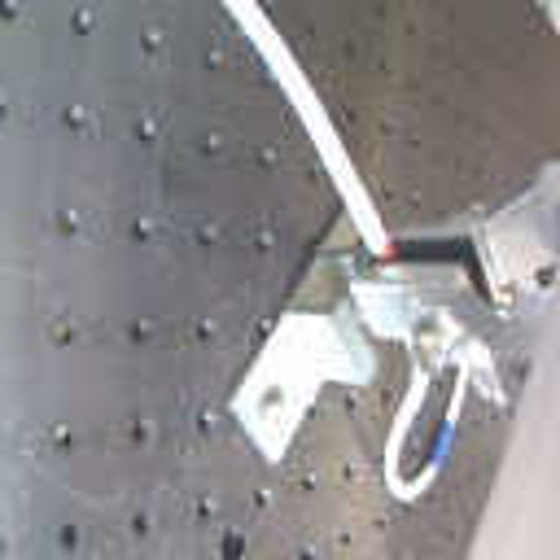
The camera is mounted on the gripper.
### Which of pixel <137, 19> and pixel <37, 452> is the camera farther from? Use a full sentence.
In terms of distance to the camera, between pixel <137, 19> and pixel <37, 452> the larger belongs to pixel <137, 19>.

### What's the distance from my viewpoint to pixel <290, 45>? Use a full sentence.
Looking through the camera, pixel <290, 45> is about 182 millimeters away.

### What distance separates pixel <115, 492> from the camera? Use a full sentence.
From where the picture was taken, pixel <115, 492> is about 135 millimeters away.

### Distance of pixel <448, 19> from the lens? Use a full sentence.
The photo places pixel <448, 19> at a depth of 265 millimeters.

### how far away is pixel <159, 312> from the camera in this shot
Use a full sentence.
From the viewpoint of this photo, pixel <159, 312> is 146 millimeters away.

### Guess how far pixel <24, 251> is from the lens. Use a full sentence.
Pixel <24, 251> lies at roughly 119 millimeters from the camera.

